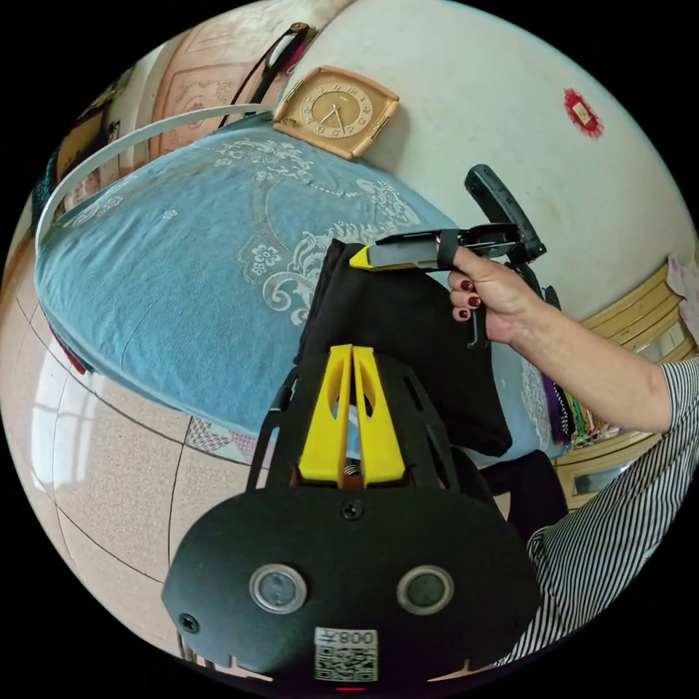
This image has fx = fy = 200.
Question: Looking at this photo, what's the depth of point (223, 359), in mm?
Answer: 219 mm

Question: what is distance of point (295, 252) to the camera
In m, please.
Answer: 0.329 m

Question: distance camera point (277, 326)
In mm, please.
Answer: 268 mm

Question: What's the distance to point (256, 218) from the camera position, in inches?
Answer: 12.3 in

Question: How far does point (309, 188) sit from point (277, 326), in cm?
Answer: 44.2 cm

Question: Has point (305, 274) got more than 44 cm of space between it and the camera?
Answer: Nope

